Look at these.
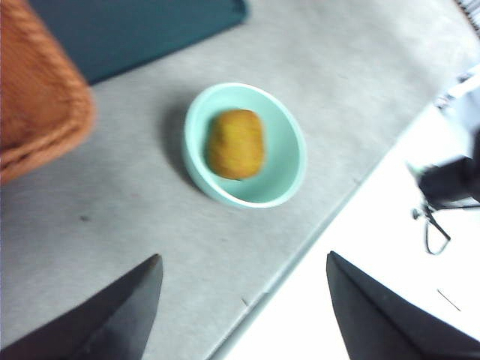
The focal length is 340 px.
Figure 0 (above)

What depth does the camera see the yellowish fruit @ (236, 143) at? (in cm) 31.6 cm.
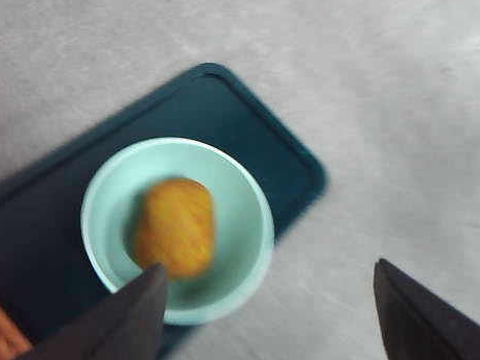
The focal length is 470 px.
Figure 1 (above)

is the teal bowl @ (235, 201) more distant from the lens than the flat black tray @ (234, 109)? Nope.
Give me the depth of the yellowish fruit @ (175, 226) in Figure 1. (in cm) 32.5 cm.
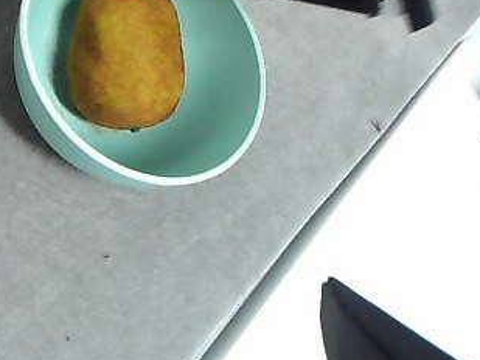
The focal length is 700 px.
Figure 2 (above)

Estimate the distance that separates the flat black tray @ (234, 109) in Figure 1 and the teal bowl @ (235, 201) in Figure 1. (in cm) 11.4 cm.
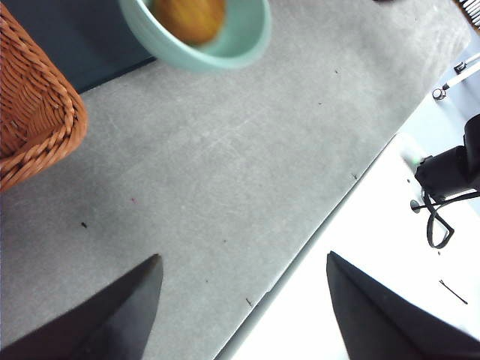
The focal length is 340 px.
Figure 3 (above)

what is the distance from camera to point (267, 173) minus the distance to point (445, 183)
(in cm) -8.4 cm.
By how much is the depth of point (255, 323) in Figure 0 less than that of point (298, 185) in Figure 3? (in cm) 7.6 cm.
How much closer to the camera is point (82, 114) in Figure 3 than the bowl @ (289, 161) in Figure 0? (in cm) 9.7 cm.
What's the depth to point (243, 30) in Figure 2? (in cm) 33.9 cm.
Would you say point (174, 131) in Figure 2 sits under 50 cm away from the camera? Yep.
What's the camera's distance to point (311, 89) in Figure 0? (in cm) 45.4 cm.
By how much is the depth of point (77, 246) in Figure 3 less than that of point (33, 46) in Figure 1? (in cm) 13.8 cm.
